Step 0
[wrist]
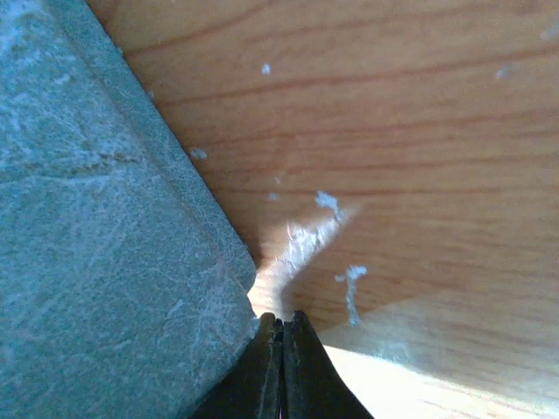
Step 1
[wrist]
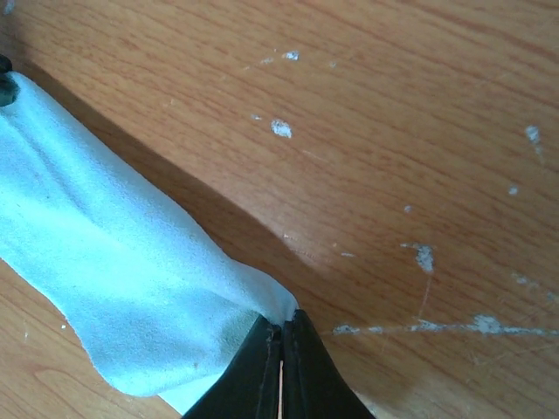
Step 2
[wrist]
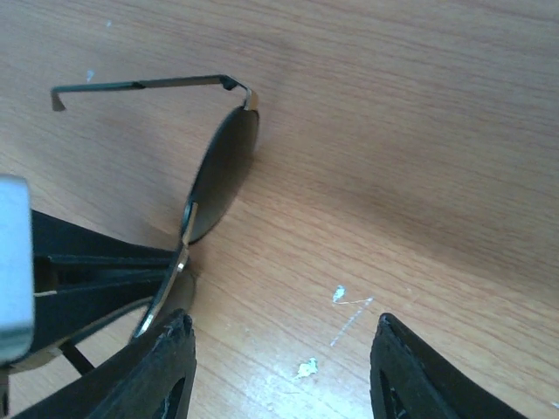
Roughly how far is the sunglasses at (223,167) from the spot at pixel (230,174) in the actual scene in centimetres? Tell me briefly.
roughly 0.9 centimetres

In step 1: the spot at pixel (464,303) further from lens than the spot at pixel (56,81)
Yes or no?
No

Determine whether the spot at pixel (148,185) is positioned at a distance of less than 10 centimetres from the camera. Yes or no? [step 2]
No

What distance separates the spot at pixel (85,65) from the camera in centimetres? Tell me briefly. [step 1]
The depth is 10.6 centimetres.

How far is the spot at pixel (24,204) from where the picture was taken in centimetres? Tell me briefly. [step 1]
It's roughly 11.8 centimetres from the lens.

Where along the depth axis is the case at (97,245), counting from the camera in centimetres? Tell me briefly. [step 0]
About 5.4 centimetres.

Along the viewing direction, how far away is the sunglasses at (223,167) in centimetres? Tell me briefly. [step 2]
Estimated at 13.8 centimetres.

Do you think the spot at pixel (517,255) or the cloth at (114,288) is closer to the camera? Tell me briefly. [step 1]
The spot at pixel (517,255), it seems.

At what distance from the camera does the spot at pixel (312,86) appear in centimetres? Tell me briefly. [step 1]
It's 8.5 centimetres away.

